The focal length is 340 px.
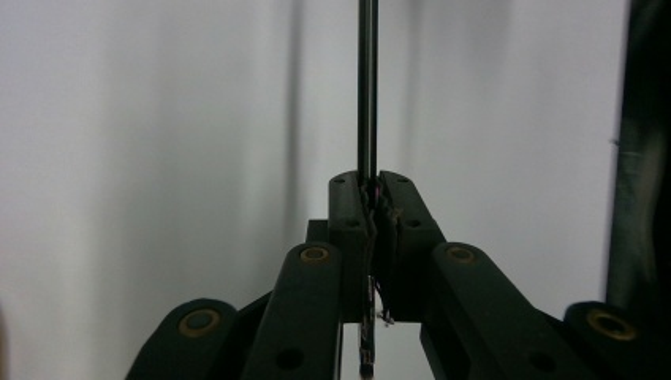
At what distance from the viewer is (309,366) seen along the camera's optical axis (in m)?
0.048

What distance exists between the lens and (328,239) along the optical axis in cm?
8.1

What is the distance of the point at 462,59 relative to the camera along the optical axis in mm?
177

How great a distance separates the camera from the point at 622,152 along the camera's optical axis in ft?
0.607

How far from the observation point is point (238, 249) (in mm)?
177

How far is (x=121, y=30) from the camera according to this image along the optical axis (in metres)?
0.169

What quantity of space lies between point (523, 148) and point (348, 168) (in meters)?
0.093

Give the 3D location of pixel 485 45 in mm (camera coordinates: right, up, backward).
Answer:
(78, 75, -177)

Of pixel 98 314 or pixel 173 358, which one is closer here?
pixel 173 358

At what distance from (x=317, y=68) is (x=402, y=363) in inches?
6.36

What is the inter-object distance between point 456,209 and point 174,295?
15.4 cm

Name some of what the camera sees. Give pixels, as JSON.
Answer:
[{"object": "rod", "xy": [366, 87]}]

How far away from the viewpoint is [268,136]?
17.5 cm

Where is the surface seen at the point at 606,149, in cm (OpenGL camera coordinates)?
(14.7, 2.2, -18.4)

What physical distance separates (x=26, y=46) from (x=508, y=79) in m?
0.244

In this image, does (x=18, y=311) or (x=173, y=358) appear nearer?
(x=173, y=358)

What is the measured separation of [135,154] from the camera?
0.173 meters
